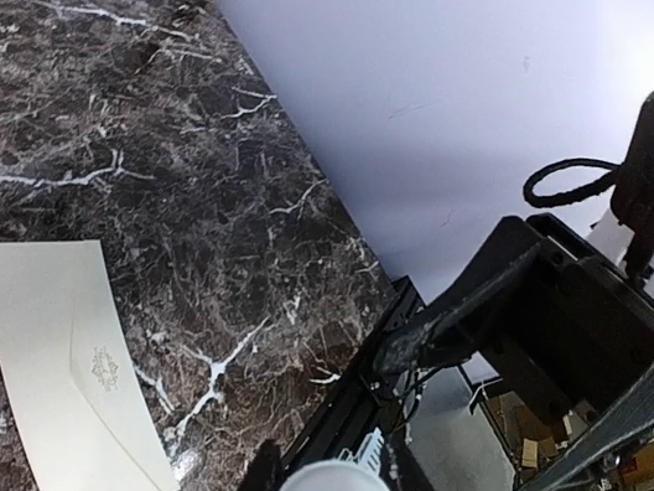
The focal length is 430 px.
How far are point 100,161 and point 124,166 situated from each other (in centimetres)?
2.8

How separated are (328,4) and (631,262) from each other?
0.720m

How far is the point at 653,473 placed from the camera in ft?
11.500

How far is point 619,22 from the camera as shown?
50.8 cm

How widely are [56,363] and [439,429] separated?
580 millimetres

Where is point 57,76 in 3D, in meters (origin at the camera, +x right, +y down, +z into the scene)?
(-0.284, -0.175, 0.360)

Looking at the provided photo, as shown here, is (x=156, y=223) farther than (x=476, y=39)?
No

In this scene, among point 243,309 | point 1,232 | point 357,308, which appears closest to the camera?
point 1,232

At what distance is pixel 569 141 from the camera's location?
1.998 ft

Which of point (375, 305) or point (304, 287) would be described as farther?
point (375, 305)

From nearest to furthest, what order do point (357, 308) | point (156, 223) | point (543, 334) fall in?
point (543, 334), point (156, 223), point (357, 308)

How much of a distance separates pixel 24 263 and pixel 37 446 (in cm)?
13.7

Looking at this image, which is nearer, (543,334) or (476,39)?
(543,334)

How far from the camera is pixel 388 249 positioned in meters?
0.806

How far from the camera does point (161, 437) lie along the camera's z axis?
30.3cm

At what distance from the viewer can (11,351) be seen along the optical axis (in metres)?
0.236

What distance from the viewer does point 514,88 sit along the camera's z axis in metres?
0.623

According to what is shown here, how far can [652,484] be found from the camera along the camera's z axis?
136.93 inches

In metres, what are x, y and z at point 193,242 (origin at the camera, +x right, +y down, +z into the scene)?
(-0.138, -0.003, 0.428)

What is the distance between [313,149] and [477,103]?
319 mm

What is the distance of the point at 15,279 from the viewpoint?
25.8 cm

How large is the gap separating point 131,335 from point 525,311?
0.298 m

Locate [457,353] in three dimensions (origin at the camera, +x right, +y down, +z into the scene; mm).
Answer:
(56, 47, 175)
